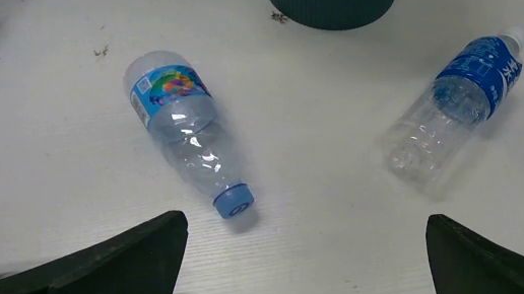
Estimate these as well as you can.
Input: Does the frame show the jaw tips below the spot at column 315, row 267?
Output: No.
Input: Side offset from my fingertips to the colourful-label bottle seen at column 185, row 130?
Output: Around 4.3 inches left.
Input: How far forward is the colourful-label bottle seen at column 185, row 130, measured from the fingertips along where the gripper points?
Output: About 6.3 inches, forward only.
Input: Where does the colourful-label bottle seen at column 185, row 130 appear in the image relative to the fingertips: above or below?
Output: In the image, the colourful-label bottle seen at column 185, row 130 is above the fingertips.
